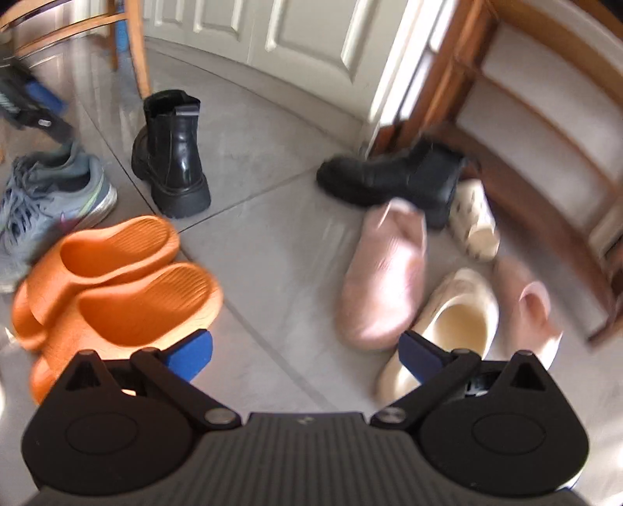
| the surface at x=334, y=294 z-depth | 0.365 metres. |
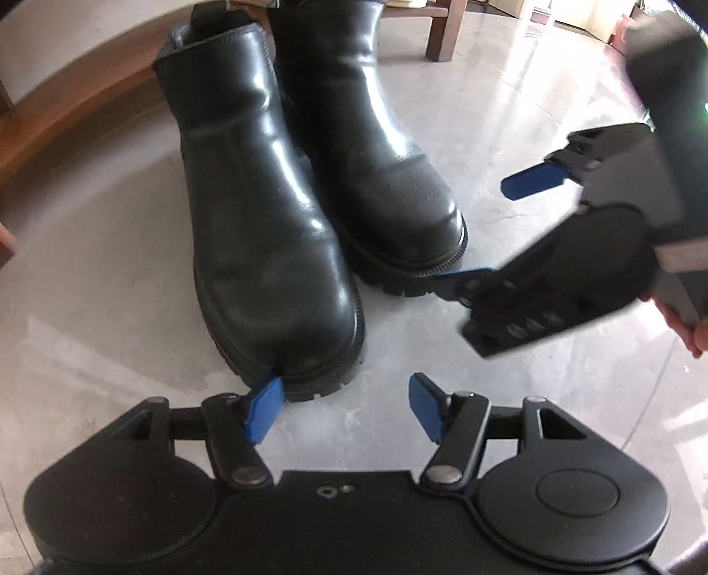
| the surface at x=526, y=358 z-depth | 0.190 metres. |
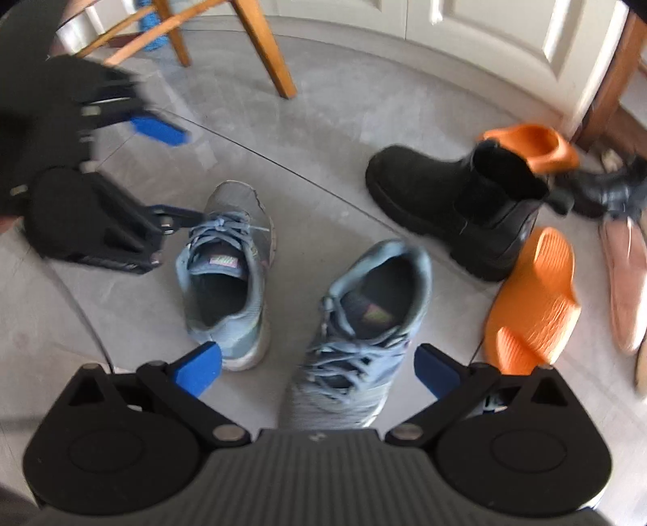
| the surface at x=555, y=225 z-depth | 0.372 metres. |
